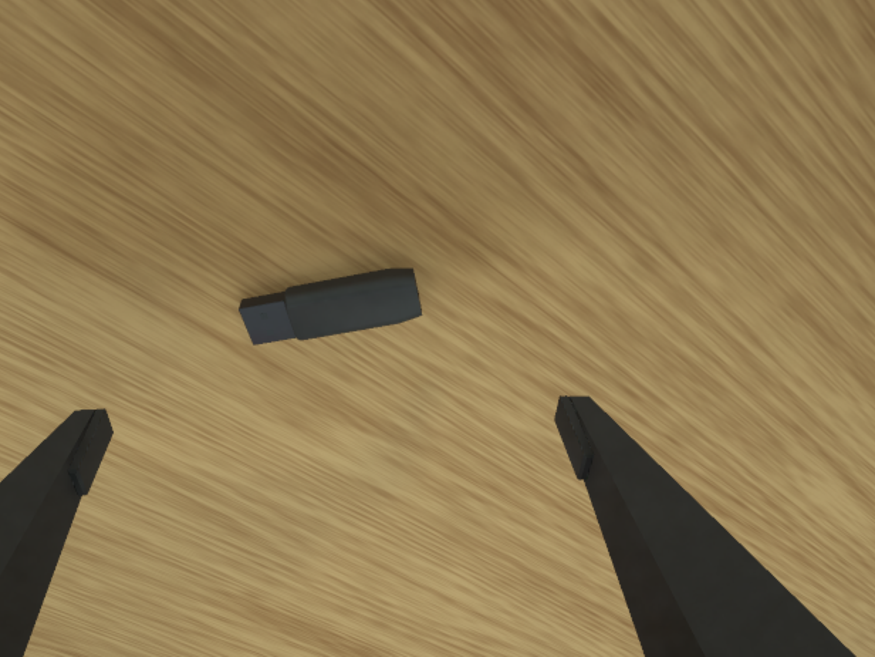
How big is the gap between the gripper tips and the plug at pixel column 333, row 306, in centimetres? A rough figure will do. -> about 4 centimetres
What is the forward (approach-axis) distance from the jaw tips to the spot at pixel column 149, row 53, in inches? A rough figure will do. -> about 2 inches
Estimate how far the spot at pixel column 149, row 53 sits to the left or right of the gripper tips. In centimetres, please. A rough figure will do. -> 4 centimetres to the left
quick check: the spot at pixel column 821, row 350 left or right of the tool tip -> right
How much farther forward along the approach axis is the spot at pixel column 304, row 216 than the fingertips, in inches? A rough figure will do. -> about 2 inches
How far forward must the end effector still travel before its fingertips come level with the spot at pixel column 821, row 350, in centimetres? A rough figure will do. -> about 4 centimetres
